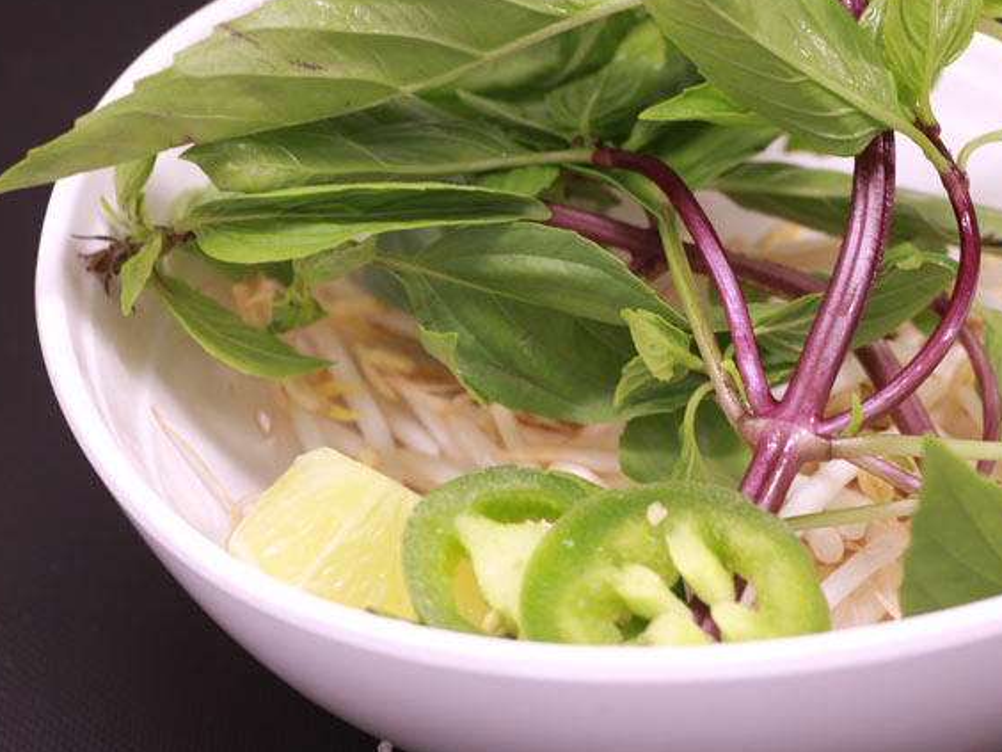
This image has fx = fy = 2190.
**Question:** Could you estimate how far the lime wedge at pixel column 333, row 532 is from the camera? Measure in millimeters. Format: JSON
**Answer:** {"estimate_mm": 230}

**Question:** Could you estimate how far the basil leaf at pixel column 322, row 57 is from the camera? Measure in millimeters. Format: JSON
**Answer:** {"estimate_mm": 234}

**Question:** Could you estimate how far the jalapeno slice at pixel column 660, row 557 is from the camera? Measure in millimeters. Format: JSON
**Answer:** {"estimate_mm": 207}

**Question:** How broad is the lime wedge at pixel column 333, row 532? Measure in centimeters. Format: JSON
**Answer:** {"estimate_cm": 1.6}

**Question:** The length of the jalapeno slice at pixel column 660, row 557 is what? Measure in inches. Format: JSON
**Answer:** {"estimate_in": 1.1}

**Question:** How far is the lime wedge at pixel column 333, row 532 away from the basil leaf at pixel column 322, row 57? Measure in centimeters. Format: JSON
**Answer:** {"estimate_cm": 5.0}

